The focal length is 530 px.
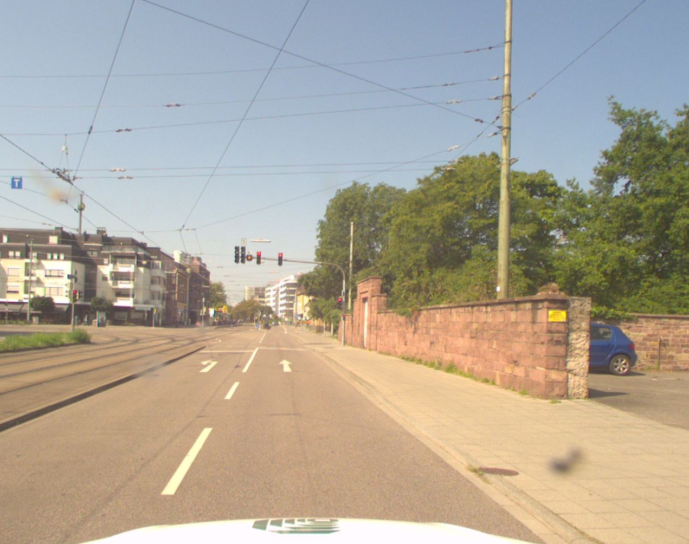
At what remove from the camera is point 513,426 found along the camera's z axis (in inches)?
299

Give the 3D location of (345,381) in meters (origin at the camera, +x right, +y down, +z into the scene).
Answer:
(-0.02, 2.80, 13.36)

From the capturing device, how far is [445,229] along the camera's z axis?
106 ft

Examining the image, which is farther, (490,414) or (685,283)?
(685,283)

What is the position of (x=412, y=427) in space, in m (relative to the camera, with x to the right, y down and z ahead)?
(0.94, 2.23, 7.53)

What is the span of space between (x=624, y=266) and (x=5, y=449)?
1207 inches

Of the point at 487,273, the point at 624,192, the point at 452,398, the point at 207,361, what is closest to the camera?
the point at 452,398

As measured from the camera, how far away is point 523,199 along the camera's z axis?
115ft

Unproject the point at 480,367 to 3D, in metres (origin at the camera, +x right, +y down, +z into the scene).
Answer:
(3.24, 2.36, 13.16)

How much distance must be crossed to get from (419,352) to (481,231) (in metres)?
19.1

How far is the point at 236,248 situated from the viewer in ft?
110

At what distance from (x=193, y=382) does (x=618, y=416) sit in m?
9.27

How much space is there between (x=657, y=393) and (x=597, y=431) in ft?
19.2

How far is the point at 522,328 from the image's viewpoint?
36.7 ft

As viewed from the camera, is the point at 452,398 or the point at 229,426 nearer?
the point at 229,426

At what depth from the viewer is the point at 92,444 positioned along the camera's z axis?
6.14m

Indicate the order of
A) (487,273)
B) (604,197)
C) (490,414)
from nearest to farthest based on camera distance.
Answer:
1. (490,414)
2. (487,273)
3. (604,197)

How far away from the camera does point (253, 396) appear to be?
10681mm

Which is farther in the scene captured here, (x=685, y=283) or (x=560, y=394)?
(x=685, y=283)

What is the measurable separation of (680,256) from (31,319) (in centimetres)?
7692

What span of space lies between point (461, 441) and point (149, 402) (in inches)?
239

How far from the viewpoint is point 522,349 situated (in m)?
11.1

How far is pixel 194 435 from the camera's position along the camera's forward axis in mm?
6777
